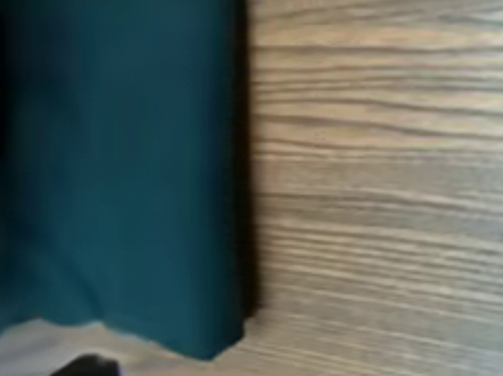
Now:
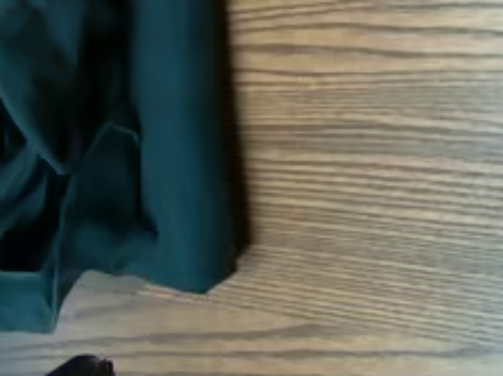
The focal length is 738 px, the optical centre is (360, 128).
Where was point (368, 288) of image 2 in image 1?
[378, 359]
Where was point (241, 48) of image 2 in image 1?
[262, 118]
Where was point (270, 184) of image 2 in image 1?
[285, 251]
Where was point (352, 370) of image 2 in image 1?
out of view
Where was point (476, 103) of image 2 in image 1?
[492, 183]
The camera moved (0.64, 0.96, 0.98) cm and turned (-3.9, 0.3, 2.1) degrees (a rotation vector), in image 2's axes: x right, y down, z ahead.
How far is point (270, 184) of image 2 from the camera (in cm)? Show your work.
Same point in image 1: (285, 251)
Lens distortion: small
With the camera's turn undone = (285, 251) rotated by (3.9, -0.3, -2.1) degrees = (285, 203)
Parallax in y = 203 − 184 = 19 px
Pixels from centre = 203 − 128 = 75 px
Depth = (focal length × move down − pixels from centre × move ahead) / parallax = (738 × 0.96 − 75 × 0.98) / 19 = (708.48 − 73.5) / 19 = 634.98 / 19 = 33.4 cm
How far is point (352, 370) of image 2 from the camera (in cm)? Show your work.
Same point in image 1: out of view, so can't triangulate
Depth by eye ≈ 32.5 cm
